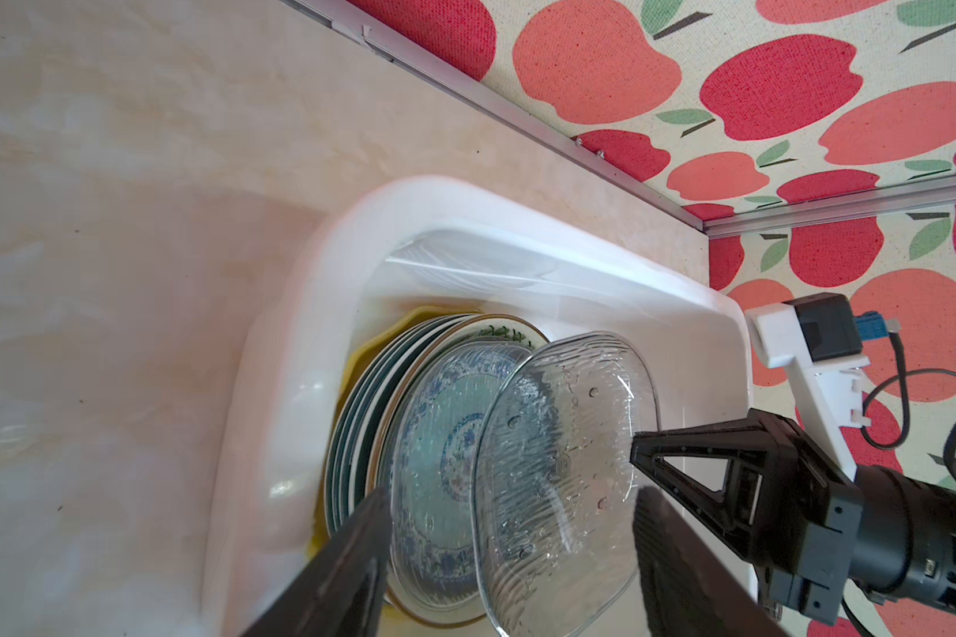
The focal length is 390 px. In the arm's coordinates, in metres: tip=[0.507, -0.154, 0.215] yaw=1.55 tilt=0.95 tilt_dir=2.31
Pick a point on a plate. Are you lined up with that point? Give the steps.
Plate: pixel (448, 400)
Spot straight below the gripper: (285, 405)
Error right in the image ≈ 0.082 m
Error up in the image ≈ -0.001 m
Image right, in the arm's axes = (cos(yaw), sin(yaw)) = (cos(1.55), sin(1.55)) = (0.021, 1.000)
Image up, in the arm's axes = (-sin(yaw), cos(yaw)) = (-1.000, 0.021)
Move = error right × image right + error up × image up = 0.082 × (0.021, 1.000) + (-0.001) × (-1.000, 0.021) = (0.003, 0.082) m
Target = tip + move = (0.507, -0.154) + (0.003, 0.082) = (0.510, -0.072) m
Distance to move = √(0.003² + 0.082²) = 0.082 m
Lined up (within 0.02 m)? 0.082 ≥ 0.02, so no
